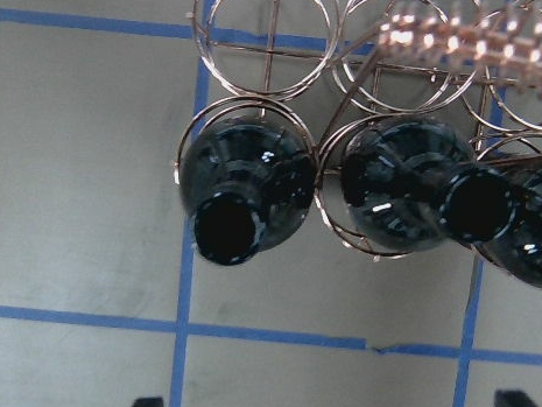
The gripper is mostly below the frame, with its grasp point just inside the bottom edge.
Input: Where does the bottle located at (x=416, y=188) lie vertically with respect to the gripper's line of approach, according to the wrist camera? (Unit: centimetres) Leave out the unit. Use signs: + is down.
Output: -6
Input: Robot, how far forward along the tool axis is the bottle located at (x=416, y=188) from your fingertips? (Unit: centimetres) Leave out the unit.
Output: 8
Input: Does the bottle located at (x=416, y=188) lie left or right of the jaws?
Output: right
